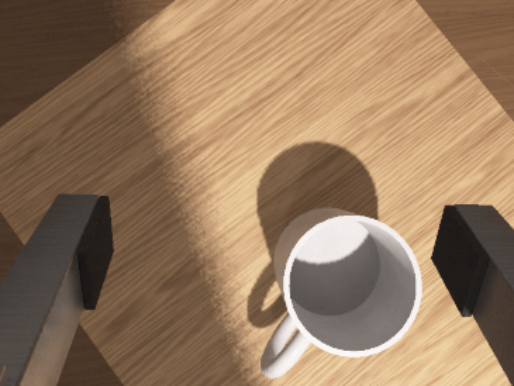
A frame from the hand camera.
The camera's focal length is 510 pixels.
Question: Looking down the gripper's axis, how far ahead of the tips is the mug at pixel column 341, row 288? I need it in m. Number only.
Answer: 0.161

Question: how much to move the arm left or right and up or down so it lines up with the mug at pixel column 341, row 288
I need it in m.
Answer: 0.062 right, then 0.171 down

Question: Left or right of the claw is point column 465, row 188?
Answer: right

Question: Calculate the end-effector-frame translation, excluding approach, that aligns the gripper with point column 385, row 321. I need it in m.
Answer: 0.077 right, then 0.154 down

